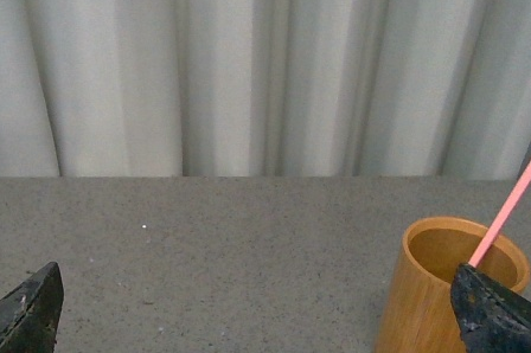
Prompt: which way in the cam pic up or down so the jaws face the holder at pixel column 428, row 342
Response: Down

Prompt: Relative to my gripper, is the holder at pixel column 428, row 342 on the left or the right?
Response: Right

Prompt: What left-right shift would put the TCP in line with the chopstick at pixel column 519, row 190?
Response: Right by 21.2 cm

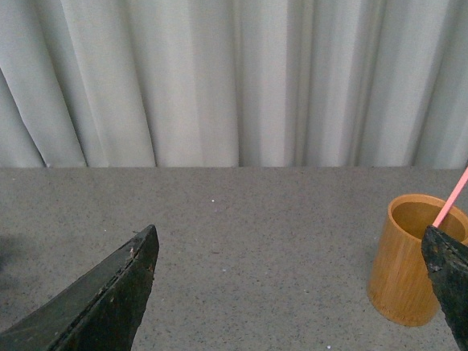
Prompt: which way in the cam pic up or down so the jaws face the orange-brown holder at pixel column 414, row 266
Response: Down

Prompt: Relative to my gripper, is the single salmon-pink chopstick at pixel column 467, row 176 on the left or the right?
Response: Right

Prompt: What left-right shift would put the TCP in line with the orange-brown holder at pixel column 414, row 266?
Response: Right by 14.7 cm

